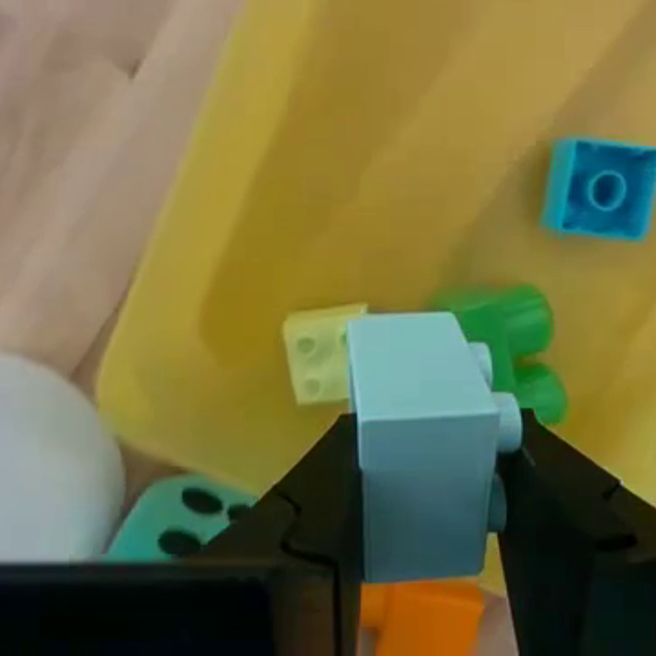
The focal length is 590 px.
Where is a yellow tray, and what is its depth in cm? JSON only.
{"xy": [358, 194], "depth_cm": 22.8}
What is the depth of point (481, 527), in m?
0.090
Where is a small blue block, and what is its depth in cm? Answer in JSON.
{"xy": [605, 172], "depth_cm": 20.1}
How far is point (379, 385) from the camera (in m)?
0.089
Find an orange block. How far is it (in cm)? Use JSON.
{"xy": [423, 616], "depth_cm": 24.3}
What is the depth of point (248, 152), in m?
0.224
